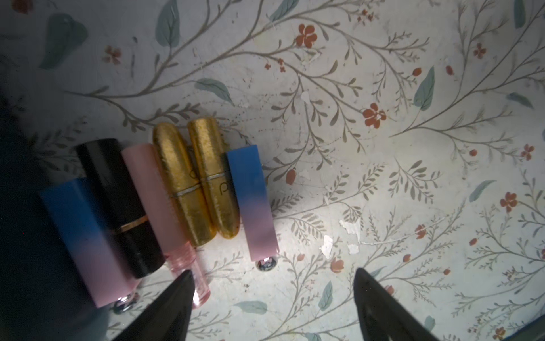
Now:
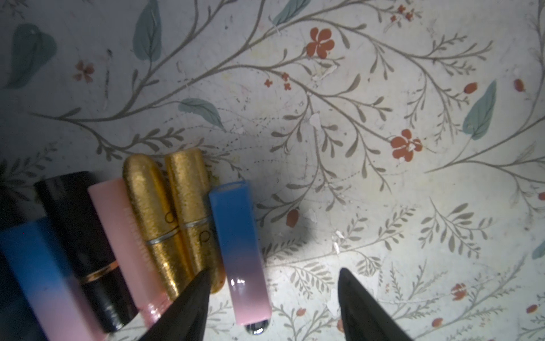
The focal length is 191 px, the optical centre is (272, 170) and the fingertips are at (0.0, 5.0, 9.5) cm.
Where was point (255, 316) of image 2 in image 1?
[266, 254]
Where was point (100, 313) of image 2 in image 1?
[132, 261]
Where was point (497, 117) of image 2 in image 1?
[437, 93]
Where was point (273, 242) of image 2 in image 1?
[276, 198]
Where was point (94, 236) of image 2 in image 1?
[127, 193]
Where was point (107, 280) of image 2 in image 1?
[138, 231]
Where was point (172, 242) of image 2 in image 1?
[195, 195]
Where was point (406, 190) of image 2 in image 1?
[376, 151]
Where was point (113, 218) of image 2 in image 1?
[145, 176]
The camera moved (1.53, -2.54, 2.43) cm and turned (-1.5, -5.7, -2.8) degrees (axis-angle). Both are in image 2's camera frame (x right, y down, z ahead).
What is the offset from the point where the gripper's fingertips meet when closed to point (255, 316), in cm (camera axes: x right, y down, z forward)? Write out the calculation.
Same point in image 1: (266, 254)
Lens distortion: small
Without the rotation = (266, 254) rotated by (1.5, 5.7, 2.8) degrees = (281, 248)
Shift in y = 248 - 316 = -68 px
Pixels from centre = 248 - 170 = 78 px
Depth = (focal length * move down - pixels from centre * move ahead) / shift = (191 * (-2.54) - 78 * 2.43) / (-68) = (-485.14 - 189.54) / (-68) = -674.68 / (-68) = 9.9 cm
Right of the camera ~ -0.9 cm
Down from the camera ~ 7.1 cm
Offset = (right, down, depth) - fingertips = (-0.9, 7.1, 9.9) - (0.0, 5.0, 9.5) = (-0.9, 2.1, 0.4) cm
Between the fingers? no
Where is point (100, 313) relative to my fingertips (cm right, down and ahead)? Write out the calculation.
Same point in image 1: (132, 261)
Lens distortion: small
Without the rotation = (132, 261) rotated by (1.5, 5.7, 2.8) degrees = (157, 243)
Shift in y = 243 - 313 = -70 px
Pixels from centre = 243 - 170 = 73 px
Depth = (focal length * move down - pixels from centre * move ahead) / shift = (191 * (-2.54) - 73 * 2.43) / (-70) = (-485.14 - 177.39) / (-70) = -662.53 / (-70) = 9.5 cm
Right of the camera ~ -8.5 cm
Down from the camera ~ 6.6 cm
Offset = (right, down, depth) - fingertips = (-8.5, 6.6, 9.5) - (0.0, 5.0, 9.5) = (-8.5, 1.6, 0.0) cm
Between the fingers? no
